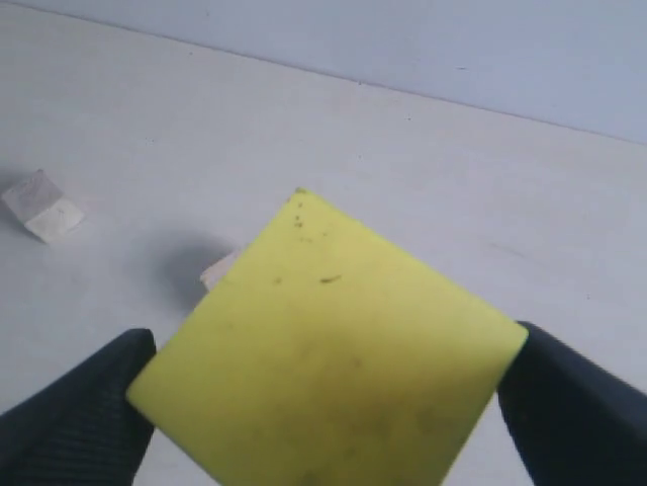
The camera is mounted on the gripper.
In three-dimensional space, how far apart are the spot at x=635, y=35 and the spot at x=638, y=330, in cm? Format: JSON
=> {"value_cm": 21.6}
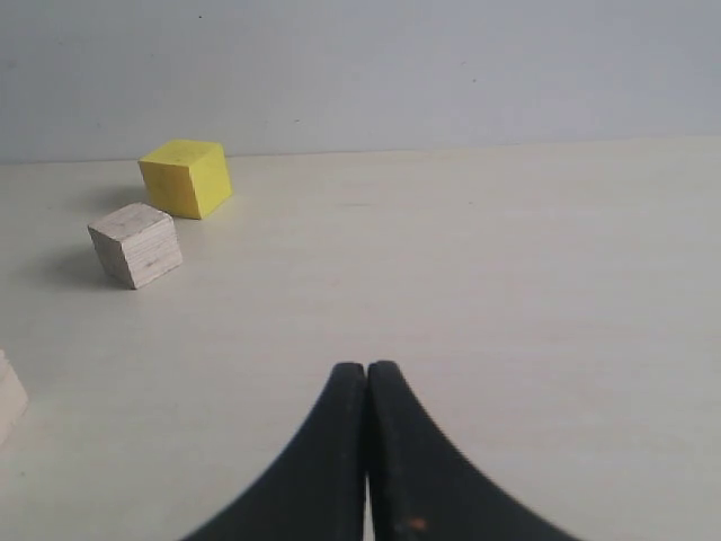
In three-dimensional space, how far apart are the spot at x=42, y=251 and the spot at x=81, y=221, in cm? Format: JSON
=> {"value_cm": 5.9}
